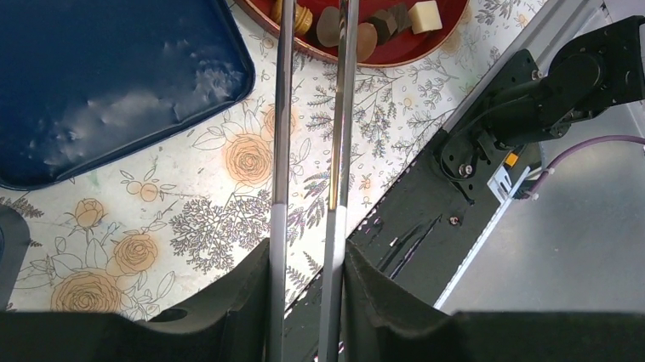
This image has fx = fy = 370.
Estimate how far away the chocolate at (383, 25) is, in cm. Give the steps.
Physical size ≈ 2.5 cm
Opposite edges: (377, 12), (389, 38)
Size in pixels = √((389 - 377)² + (38 - 12)²) = 29 px
Distance = focal length × physical size / size in pixels = 370 × 2.5 / 29 = 31.9 cm
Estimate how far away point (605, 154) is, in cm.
52.6
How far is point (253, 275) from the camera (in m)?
0.102
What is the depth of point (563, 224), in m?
0.474
